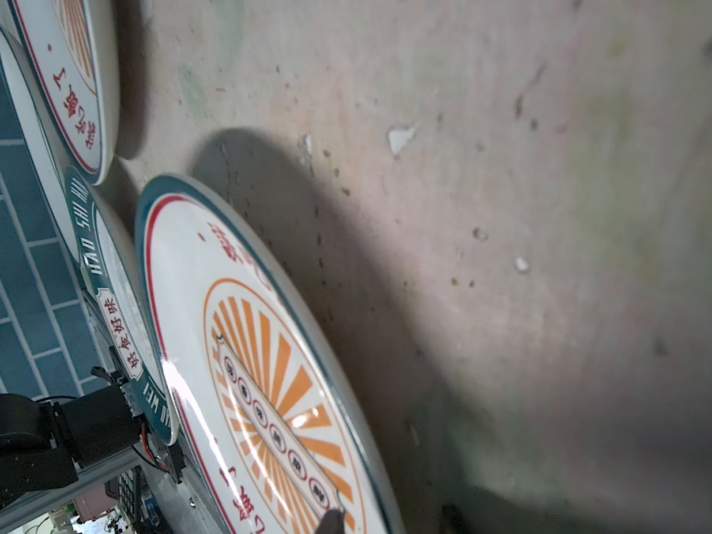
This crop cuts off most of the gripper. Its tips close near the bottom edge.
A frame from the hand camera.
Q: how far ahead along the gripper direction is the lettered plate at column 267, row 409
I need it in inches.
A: 2.0 inches.
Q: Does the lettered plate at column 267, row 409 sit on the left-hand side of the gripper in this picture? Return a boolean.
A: True
